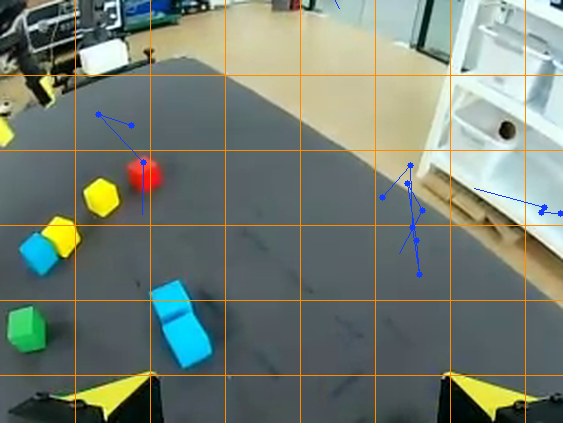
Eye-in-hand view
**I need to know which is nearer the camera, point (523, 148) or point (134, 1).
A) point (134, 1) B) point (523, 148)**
B)

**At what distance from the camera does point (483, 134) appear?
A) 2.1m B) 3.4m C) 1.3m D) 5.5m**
C)

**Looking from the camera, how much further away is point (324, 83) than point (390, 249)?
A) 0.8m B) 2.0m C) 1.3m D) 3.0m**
B)

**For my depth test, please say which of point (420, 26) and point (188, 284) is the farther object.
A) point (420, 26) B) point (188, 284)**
A)

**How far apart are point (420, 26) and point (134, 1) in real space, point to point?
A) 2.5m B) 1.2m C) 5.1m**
A)

